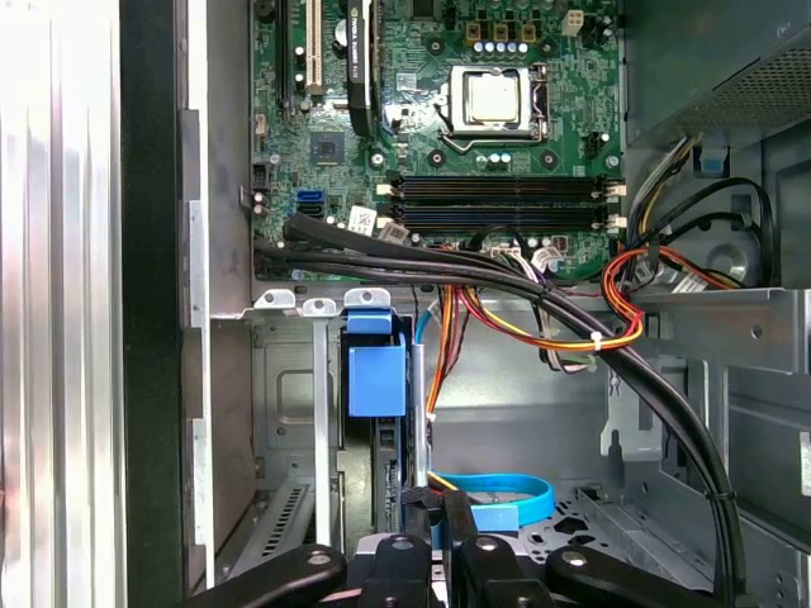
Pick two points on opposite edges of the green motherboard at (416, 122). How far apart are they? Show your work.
Actual size: about 24.1 cm
Edges: (254, 122), (619, 122)
Size in pixels = 619 - 254 = 365 px
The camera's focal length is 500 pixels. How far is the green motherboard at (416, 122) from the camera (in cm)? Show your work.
Distance from the camera = focal length * actual size / size in pixels = 500 * 24.1 / 365 = 33.0 cm
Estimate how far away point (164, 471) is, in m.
0.167
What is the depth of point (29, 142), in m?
0.332
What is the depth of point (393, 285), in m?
0.283
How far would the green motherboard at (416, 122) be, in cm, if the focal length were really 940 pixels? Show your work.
Distance from the camera = focal length * actual size / size in pixels = 940 * 24.1 / 365 = 62.1 cm
